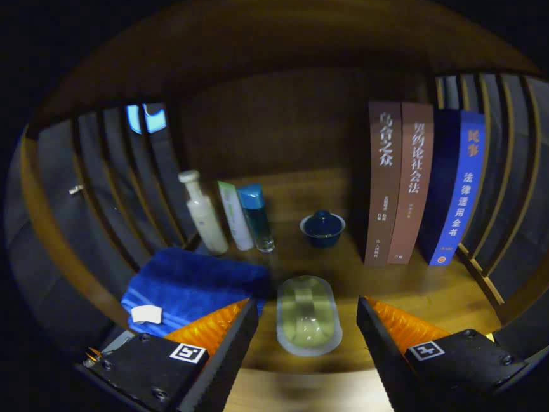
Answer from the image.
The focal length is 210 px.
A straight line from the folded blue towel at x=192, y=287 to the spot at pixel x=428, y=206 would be 35.3 cm long.
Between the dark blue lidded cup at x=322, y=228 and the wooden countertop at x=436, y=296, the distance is 21.7 cm.
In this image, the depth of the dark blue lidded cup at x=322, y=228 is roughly 32.6 cm.
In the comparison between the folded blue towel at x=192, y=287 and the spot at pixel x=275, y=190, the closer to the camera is the folded blue towel at x=192, y=287.
